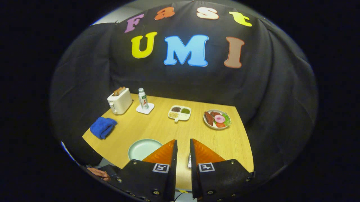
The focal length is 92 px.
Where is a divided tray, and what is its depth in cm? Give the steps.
Location: (180, 113)
Endpoints: (168, 112), (190, 116)
Size in pixels = √((190 - 168)² + (116 - 112)²) = 22 px
Physical size ≈ 16.2 cm
Distance = focal length · physical size / size in pixels = 92 · 16.2 / 22 = 67.7 cm
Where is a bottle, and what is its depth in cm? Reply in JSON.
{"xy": [143, 98], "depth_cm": 64.8}
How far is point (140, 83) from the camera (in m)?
0.889
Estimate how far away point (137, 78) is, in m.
0.863
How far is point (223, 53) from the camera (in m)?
0.553
